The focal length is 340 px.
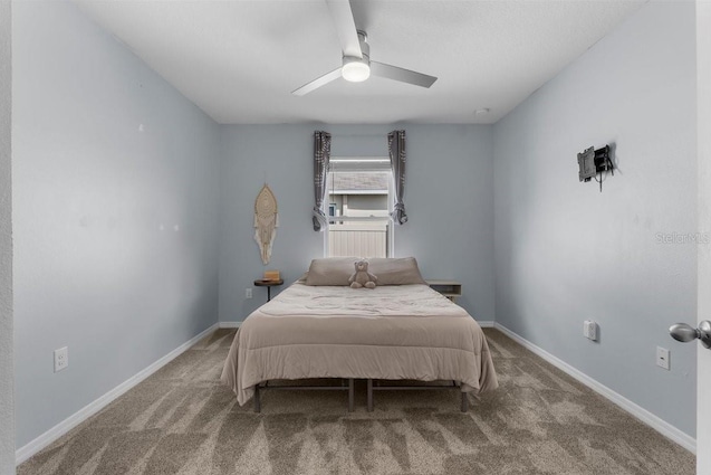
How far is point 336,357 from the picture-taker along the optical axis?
6.61ft

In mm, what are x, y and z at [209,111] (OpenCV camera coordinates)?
(-1624, -1402, 3728)

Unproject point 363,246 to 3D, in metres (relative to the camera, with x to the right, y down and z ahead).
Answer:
(0.10, 0.12, 4.33)

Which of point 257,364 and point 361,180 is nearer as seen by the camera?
point 257,364

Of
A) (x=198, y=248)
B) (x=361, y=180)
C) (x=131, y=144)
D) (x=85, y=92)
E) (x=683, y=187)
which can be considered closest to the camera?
(x=683, y=187)

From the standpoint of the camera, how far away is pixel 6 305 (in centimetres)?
55

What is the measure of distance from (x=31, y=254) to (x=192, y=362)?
1.59 metres

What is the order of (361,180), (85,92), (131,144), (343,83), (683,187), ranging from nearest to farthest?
(683,187) → (85,92) → (131,144) → (343,83) → (361,180)

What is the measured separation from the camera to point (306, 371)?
6.58 ft

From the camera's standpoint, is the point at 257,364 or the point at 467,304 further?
the point at 467,304

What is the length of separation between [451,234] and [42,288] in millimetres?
3709

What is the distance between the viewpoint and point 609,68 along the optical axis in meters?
2.27

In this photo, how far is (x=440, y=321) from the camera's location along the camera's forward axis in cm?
205

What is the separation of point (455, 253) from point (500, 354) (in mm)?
1377

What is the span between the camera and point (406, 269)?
11.9ft

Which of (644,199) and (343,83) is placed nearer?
(644,199)

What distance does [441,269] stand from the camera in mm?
4130

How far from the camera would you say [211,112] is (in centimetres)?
376

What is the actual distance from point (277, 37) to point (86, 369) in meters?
2.47

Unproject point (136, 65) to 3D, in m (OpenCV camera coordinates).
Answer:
(-1.67, -1.31, 2.56)

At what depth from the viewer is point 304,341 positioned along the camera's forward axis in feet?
6.61

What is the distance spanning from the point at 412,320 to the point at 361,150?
2.67 m

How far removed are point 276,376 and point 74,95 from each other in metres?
2.04
